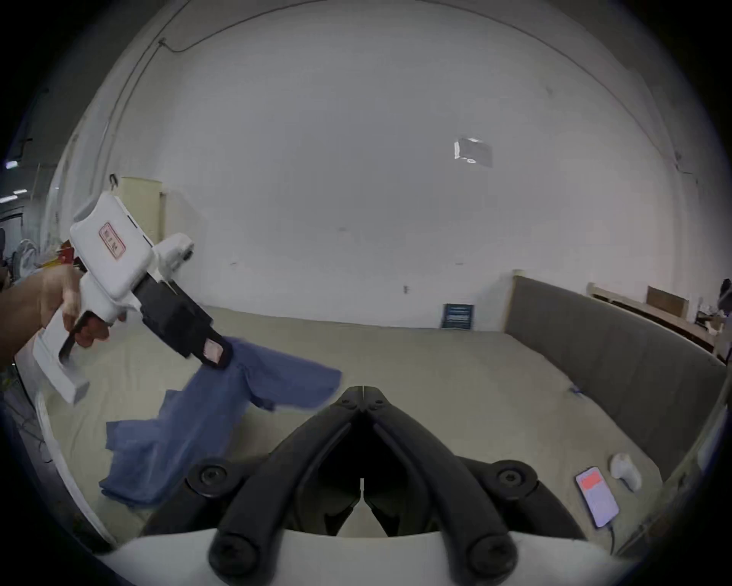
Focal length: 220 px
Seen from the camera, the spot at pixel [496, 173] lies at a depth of ninety-three centimetres.
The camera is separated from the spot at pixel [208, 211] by one hundred three centimetres.
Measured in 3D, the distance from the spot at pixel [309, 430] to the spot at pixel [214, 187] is one hundred forty-five centimetres.
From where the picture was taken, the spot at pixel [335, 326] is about one hundred four centimetres away.
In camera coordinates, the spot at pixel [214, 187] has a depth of ninety-nine centimetres.
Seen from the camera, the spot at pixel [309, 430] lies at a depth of seven centimetres.
